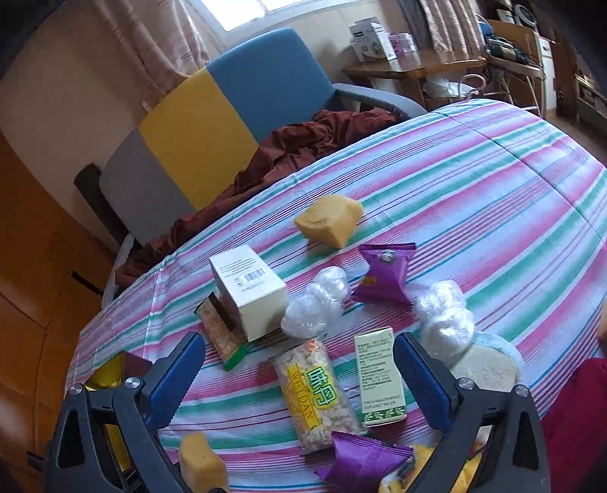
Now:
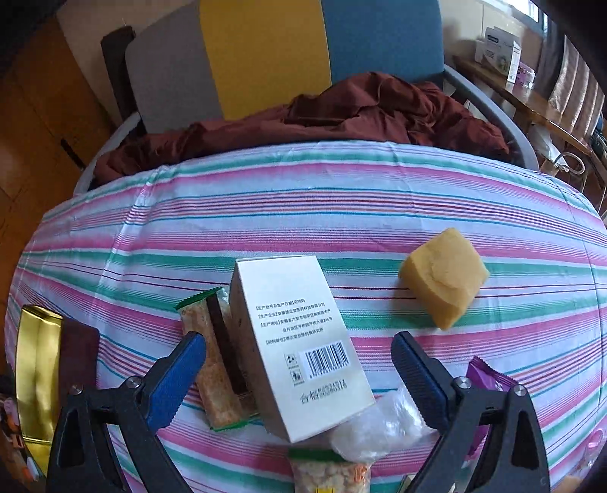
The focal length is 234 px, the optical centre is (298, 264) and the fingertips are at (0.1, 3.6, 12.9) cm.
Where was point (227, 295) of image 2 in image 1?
[217, 288]
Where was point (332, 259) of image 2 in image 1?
[269, 251]
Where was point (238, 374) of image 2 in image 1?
[230, 321]
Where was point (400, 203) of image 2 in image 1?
[301, 203]
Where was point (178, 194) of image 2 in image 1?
[182, 264]
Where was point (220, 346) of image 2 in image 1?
[220, 313]
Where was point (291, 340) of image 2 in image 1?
[236, 274]
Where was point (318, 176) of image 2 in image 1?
[254, 215]
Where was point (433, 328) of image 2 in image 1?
[336, 251]
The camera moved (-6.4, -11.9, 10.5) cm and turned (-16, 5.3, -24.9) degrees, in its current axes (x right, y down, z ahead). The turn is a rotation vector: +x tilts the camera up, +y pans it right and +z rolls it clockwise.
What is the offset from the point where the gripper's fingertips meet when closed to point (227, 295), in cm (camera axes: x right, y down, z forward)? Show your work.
In image 1: (217, 288)
Lens distortion: small
With the camera's turn undone = (217, 288) rotated by (16, -5.3, 24.9) degrees = (201, 180)
Disparity in y = 180 − 295 = -115 px
Pixels from centre = 180 − 264 = -84 px
Depth = (focal length × move down − pixels from centre × move ahead) ÷ disparity = (234 × (-11.9) − (-84) × 10.5) ÷ (-115) = (-2784.6 − (-882)) ÷ (-115) = -1902.6 ÷ (-115) = 16.5 cm
Right of the camera ≈ -5.2 cm
Down from the camera ≈ 2.3 cm
From the fingertips = (right, down, depth) − fingertips = (-5.2, 2.3, 16.5) − (0.1, 3.6, 12.9) = (-5.3, -1.3, 3.6) cm
Between the fingers? no
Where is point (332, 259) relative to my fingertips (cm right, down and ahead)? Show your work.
In image 1: (269, 251)
Lens distortion: small
With the camera's turn undone = (269, 251) rotated by (16, -5.3, 24.9) degrees = (268, 167)
Disparity in y = 167 − 259 = -92 px
Pixels from centre = 167 − 264 = -97 px
Depth = (focal length × move down − pixels from centre × move ahead) ÷ disparity = (234 × (-11.9) − (-97) × 10.5) ÷ (-92) = (-2784.6 − (-1018.5)) ÷ (-92) = -1766.1 ÷ (-92) = 19.2 cm
Right of the camera = (x − centre x) × depth ÷ focal length = (332 − 298) × 19.2 ÷ 234 = 2.8 cm
Down from the camera = (y − centre y) × depth ÷ focal length = (259 − 264) × 19.2 ÷ 234 = -0.4 cm
From the fingertips = (right, down, depth) − fingertips = (2.8, -0.4, 19.2) − (0.1, 3.6, 12.9) = (2.7, -4.0, 6.3) cm
Between the fingers? no
